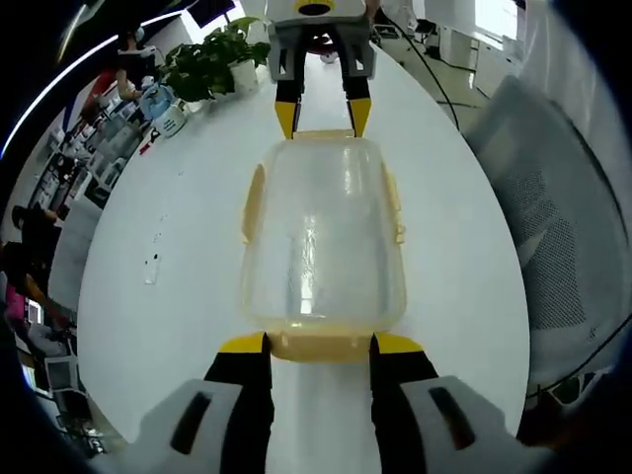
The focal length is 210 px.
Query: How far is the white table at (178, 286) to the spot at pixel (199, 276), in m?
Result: My estimate is 0.051 meters.
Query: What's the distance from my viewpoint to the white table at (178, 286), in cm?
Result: About 26.5 centimeters.
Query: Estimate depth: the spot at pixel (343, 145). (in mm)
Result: Roughly 191 millimeters.
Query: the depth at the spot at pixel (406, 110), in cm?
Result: Estimated at 34.6 centimeters.
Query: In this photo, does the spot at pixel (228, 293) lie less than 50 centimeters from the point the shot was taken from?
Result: Yes.
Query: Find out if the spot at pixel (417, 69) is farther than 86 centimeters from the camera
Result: Yes.
